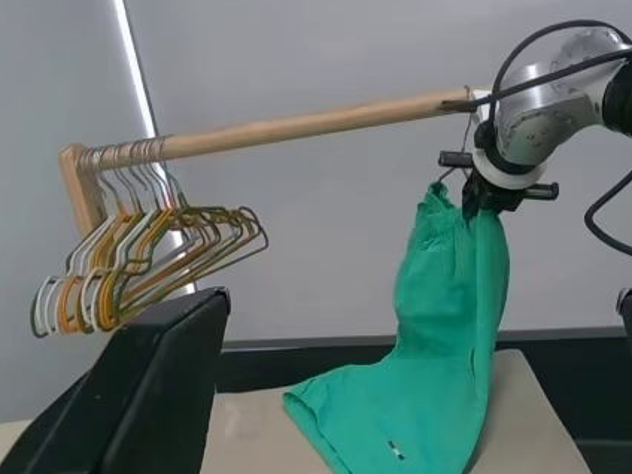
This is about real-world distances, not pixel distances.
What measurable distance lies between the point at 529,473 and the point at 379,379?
0.760ft

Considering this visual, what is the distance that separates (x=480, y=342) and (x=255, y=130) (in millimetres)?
364

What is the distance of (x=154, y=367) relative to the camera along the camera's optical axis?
2.87 inches

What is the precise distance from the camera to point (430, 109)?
61.7 centimetres

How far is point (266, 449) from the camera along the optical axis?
574mm

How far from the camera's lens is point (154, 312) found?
0.290ft

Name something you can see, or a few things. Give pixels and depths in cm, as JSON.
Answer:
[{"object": "teal shorts", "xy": [428, 367], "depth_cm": 65.6}, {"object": "wooden rail", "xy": [325, 124], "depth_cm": 67.4}]

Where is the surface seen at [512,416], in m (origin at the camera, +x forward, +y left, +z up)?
(0.535, -0.187, -0.172)

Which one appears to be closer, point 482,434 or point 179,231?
point 482,434

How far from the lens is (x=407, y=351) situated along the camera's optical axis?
695 millimetres

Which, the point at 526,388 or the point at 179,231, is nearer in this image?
the point at 526,388

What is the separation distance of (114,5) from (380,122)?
1030 mm

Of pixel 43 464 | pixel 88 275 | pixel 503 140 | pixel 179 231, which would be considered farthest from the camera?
pixel 179 231

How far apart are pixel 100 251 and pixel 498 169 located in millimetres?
449

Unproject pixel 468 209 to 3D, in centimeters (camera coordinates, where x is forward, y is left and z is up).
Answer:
(57.2, -15.1, 2.6)

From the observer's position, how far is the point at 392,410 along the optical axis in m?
0.589

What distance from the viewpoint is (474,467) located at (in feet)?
1.556

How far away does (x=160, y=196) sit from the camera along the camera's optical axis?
0.744m
